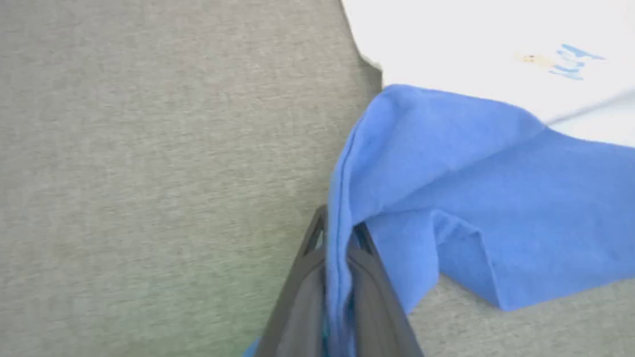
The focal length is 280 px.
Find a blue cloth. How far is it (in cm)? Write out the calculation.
Pixel: (530, 210)
Edge pixels: (439, 91), (528, 304)
Apparent size = sqrt((528 - 439)^2 + (304 - 91)^2) = 231 px
Real size: about 9.8 cm
Depth = focal length * real size / apparent size = 280 * 9.8 / 231 = 11.9 cm
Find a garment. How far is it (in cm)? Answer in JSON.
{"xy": [513, 171], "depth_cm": 12.4}
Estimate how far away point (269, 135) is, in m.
0.130
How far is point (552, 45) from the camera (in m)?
0.144
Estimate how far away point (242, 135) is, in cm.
13.0
